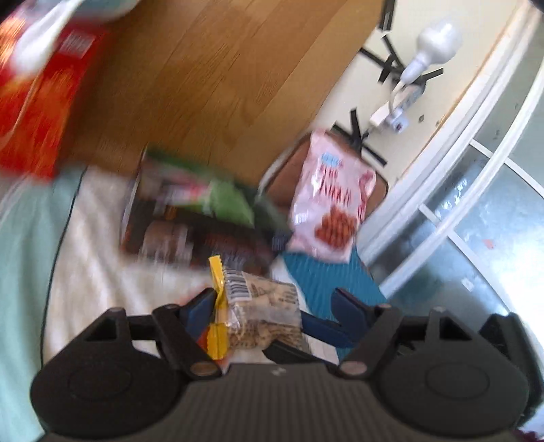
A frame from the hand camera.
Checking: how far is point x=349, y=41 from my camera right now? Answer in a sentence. That's 13.6 inches.
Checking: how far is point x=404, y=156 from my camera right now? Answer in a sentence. That's 24.9 inches.
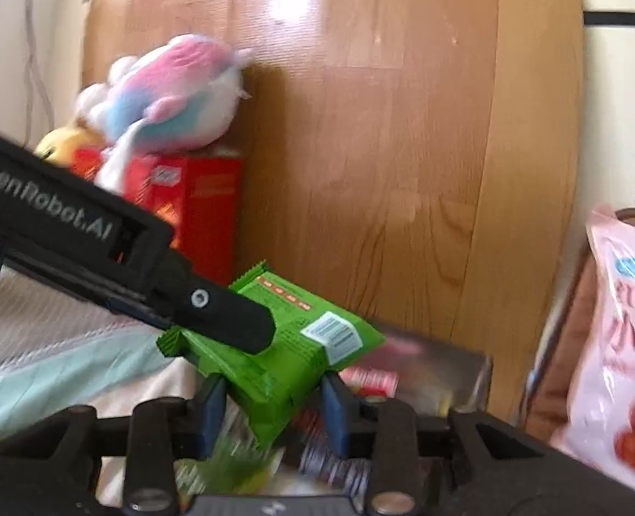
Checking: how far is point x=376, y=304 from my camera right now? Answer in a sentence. That's 17.3 inches.
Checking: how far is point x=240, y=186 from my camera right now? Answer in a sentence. That's 18.5 inches.
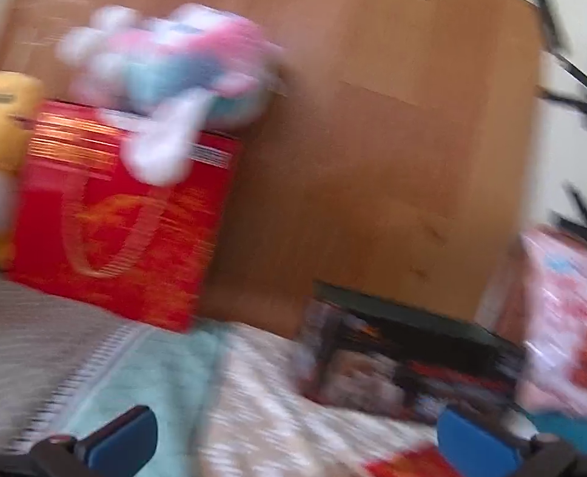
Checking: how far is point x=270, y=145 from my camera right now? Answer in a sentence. That's 20.4 inches.
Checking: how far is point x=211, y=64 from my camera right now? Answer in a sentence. That's 14.8 inches.
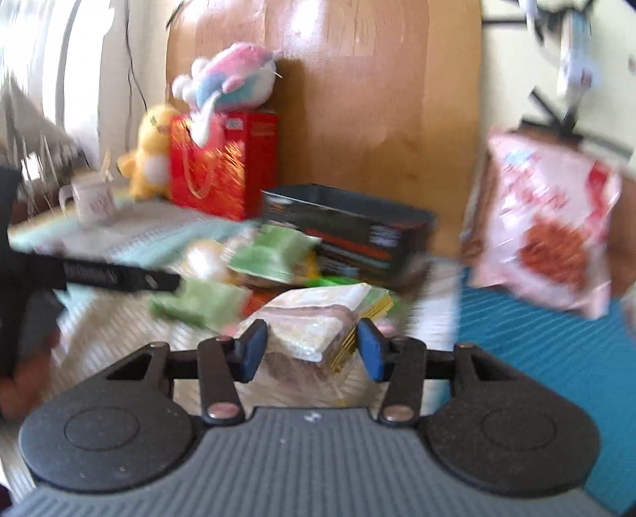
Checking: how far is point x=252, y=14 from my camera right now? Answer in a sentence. That's 18.2 inches.
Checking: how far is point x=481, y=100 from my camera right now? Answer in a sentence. That's 14.0 inches.
